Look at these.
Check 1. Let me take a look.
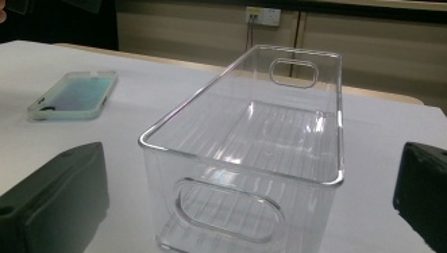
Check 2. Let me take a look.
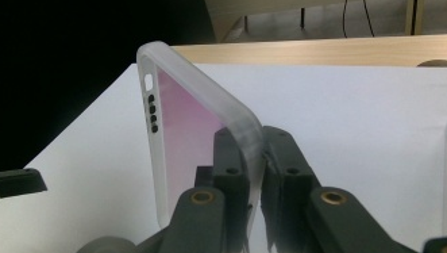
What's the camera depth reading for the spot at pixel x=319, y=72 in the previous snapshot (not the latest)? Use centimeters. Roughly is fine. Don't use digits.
thirty-four centimetres
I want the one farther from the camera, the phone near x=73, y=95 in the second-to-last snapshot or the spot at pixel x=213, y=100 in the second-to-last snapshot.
the phone near x=73, y=95 in the second-to-last snapshot
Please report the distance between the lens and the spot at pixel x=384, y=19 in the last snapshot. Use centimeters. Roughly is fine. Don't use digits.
one hundred fifty-nine centimetres
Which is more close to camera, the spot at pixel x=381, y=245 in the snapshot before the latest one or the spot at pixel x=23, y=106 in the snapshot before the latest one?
the spot at pixel x=381, y=245 in the snapshot before the latest one
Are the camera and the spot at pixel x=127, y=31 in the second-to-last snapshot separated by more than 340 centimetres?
no
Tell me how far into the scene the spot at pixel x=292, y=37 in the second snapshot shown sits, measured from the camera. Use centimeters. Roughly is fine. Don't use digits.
one hundred eighty-six centimetres
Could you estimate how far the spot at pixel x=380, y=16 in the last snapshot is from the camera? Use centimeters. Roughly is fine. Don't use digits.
one hundred sixty-three centimetres
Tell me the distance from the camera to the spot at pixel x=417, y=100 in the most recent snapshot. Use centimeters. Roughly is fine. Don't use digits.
thirty-one centimetres
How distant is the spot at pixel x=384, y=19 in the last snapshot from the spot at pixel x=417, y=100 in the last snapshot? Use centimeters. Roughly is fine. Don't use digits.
one hundred fifty-five centimetres
